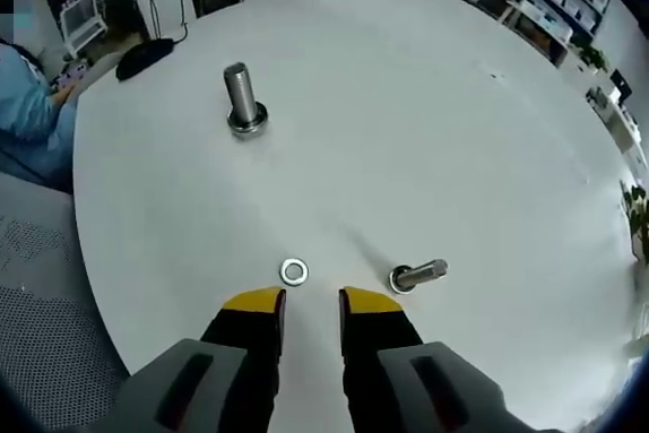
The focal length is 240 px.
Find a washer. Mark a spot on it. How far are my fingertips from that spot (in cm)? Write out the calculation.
Where the fingertips would meet: pixel (324, 281), depth ~ 12.8 cm
Washer: pixel (293, 273), depth ~ 15.3 cm
Forward = object depth - fingertip depth = 15.3 - 12.8 = 2.5 cm
Right of the fingertips ~ -1.9 cm
Down from the fingertips ~ 0.5 cm
Total distance = sqrt(forward**2 + right**2 + down**2) = sqrt(2.5**2 + (-1.9)**2 + 0.5**2) = 3.2 cm
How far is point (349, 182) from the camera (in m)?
0.186
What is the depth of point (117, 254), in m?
0.154
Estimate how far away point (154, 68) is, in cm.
28.8
